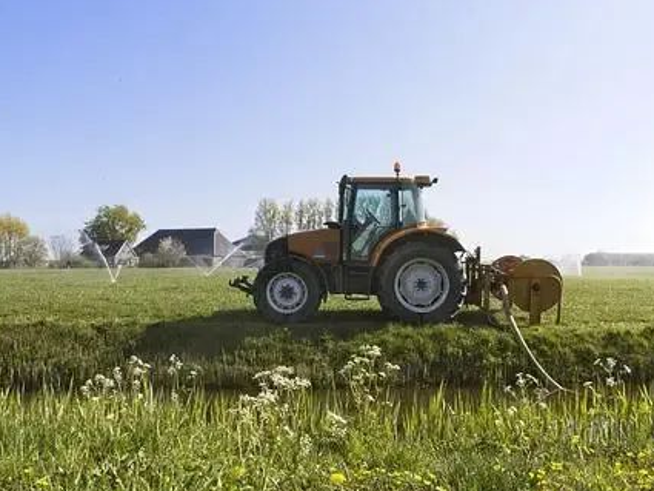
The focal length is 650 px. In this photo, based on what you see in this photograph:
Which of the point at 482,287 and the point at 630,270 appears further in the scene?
the point at 630,270

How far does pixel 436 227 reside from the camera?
10.7m

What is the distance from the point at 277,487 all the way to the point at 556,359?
7.25 metres

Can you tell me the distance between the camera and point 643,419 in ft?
17.2

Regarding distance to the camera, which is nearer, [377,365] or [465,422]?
[465,422]

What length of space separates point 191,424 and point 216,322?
647 centimetres

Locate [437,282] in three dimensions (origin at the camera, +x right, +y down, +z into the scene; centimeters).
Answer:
(184, 62, 1070)

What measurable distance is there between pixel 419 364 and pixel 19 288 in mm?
16216

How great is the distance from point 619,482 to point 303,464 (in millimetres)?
1847

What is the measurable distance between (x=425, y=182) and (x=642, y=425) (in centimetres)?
628

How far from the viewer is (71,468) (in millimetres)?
3745

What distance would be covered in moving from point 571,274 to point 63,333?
2737 cm

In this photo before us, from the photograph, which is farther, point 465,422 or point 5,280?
point 5,280

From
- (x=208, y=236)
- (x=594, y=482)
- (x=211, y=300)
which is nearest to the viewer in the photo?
(x=594, y=482)

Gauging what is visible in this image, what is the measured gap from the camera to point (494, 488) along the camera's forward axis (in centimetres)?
356

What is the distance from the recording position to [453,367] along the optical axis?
958 centimetres

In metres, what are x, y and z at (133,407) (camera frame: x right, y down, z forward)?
(-1.49, 1.24, 5.02)

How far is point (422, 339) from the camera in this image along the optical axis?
9.99m

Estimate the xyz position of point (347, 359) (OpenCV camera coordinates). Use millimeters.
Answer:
(303, 1708, 9663)

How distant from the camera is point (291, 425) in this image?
5160mm

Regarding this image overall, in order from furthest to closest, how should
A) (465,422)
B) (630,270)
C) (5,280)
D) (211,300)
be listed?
(630,270) > (5,280) > (211,300) > (465,422)

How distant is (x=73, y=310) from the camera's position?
532 inches

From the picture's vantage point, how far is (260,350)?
9.89m
